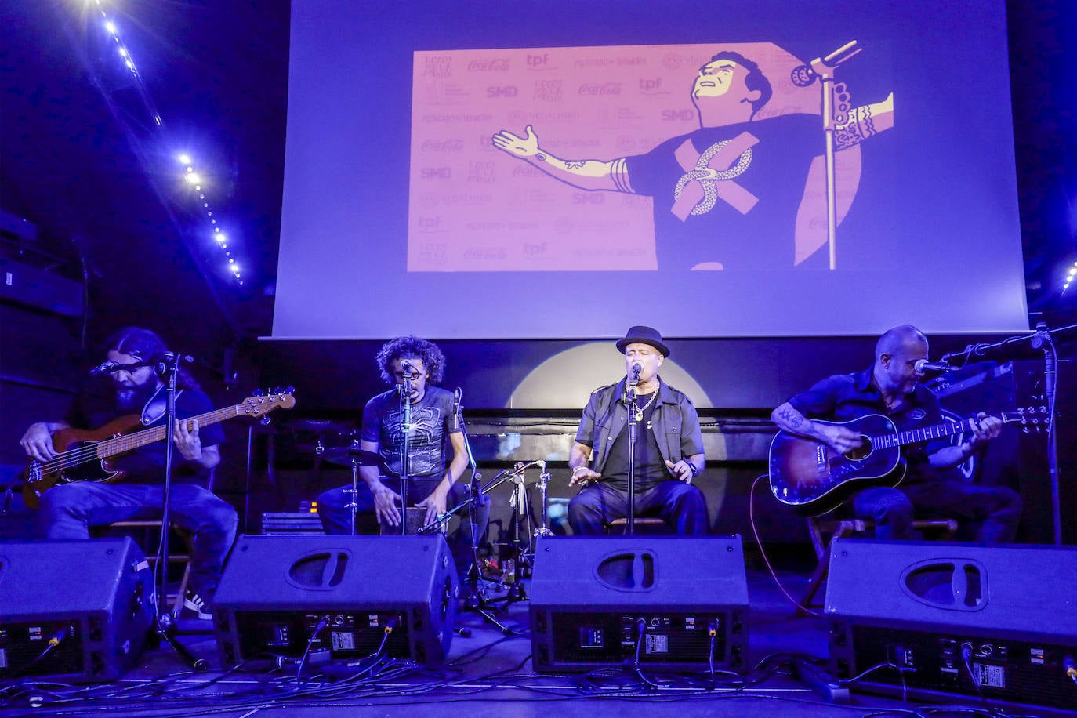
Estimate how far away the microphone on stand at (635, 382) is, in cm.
362.9
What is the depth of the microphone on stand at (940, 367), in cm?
336.5
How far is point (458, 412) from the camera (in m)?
4.09
